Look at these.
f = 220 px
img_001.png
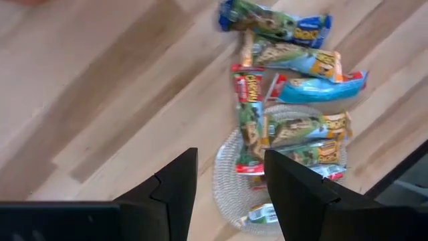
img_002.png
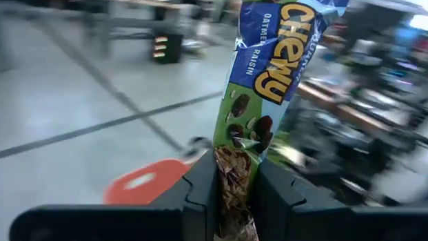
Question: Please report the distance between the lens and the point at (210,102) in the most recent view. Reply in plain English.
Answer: Relative to the camera, the point at (210,102) in the most recent view sits at a depth of 3159 mm.

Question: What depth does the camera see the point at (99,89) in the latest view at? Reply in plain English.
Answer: The camera sees the point at (99,89) in the latest view at a depth of 2726 mm.

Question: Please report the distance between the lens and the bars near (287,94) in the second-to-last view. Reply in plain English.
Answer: Relative to the camera, the bars near (287,94) in the second-to-last view sits at a depth of 258 mm.

